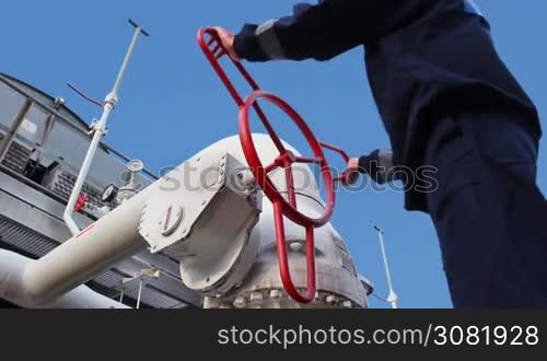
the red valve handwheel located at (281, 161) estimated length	1.10 m
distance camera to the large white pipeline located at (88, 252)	4.04 m
